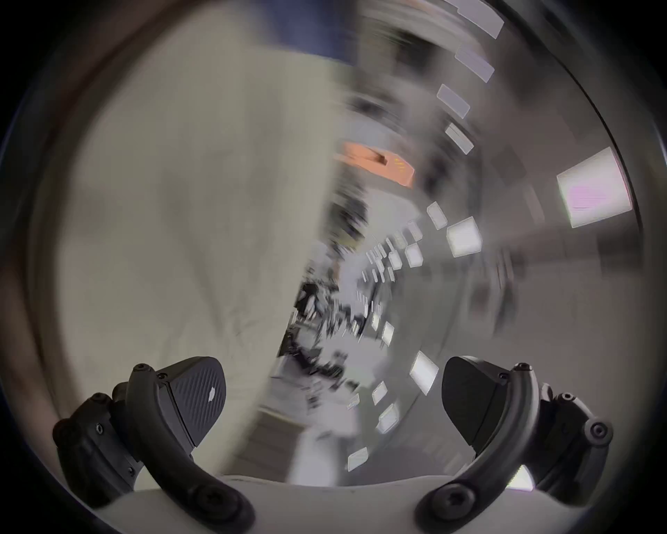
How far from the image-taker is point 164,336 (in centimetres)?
17.9
